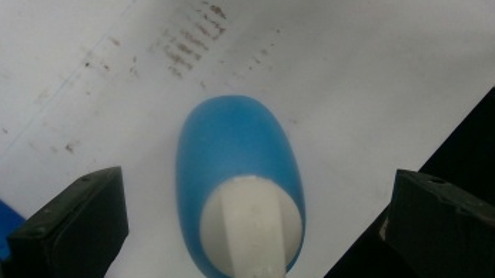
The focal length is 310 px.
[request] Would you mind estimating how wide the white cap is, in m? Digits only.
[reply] 0.03
